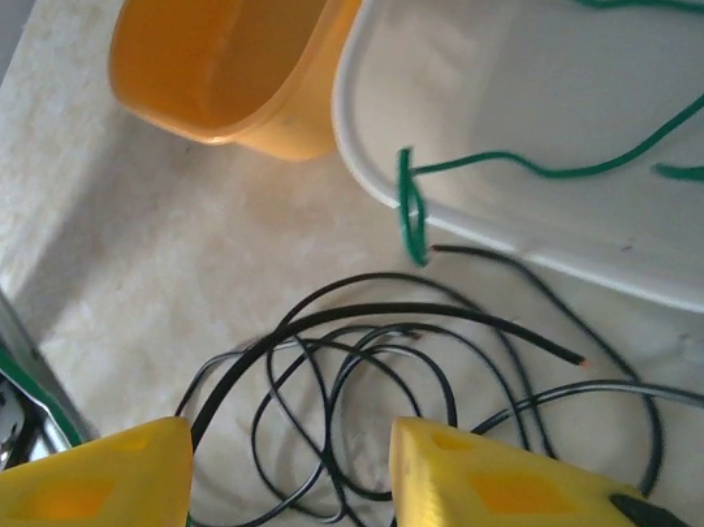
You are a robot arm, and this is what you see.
> How much farther forward along the tool axis is the white tray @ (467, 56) than the fingertips?
A. 10.0 centimetres
B. 15.9 centimetres
B.
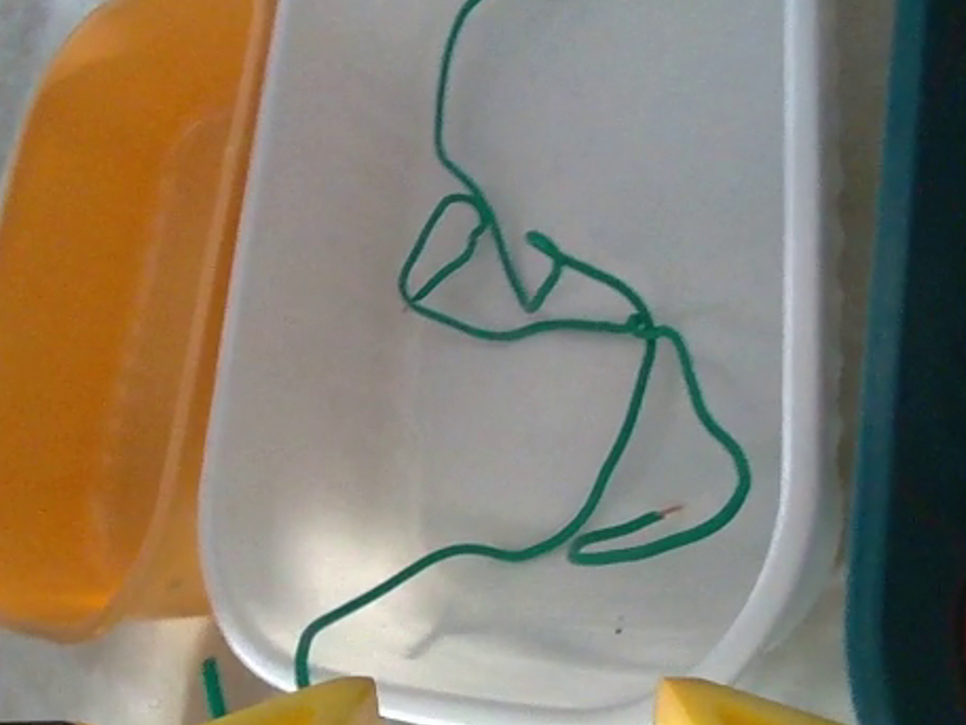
> How much farther forward along the tool axis is the orange tray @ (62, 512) than the fingertips?
A. 14.7 centimetres
B. 9.4 centimetres
C. 22.9 centimetres
C.
